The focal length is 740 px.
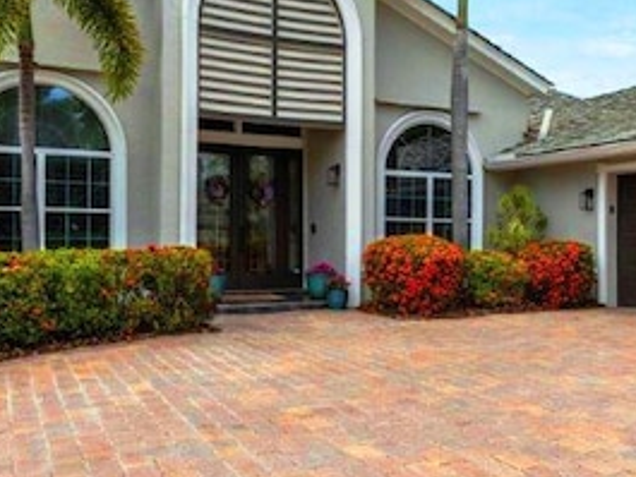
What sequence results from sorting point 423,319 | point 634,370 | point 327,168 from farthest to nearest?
point 327,168 > point 423,319 > point 634,370

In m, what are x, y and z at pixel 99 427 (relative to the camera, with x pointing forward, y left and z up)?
(5.24, 1.48, -1.28)

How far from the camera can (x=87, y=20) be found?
9594 mm

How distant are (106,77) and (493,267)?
6.54 metres

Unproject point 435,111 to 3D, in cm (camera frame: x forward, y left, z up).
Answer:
(1374, -223, 242)

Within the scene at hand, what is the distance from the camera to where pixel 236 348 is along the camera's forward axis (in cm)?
844

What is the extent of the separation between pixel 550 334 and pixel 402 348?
7.74 ft

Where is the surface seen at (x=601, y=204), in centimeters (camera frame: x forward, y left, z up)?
(1276, -498, 61)

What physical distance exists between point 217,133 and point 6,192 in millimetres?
3634

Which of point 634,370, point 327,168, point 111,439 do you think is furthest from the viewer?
point 327,168

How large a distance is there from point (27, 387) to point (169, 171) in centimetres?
489

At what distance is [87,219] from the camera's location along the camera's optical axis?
11310mm

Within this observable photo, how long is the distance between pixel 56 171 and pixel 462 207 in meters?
6.36

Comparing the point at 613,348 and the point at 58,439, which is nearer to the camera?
the point at 58,439

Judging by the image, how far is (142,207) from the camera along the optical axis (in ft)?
37.9

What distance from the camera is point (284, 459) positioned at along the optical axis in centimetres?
453

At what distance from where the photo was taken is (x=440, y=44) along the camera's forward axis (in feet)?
45.2

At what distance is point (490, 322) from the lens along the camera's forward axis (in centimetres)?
1074

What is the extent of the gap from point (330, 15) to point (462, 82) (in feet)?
8.06

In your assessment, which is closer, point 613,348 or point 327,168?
point 613,348

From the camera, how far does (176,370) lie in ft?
23.7

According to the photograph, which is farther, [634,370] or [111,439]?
[634,370]

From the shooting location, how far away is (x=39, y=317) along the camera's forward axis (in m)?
8.30
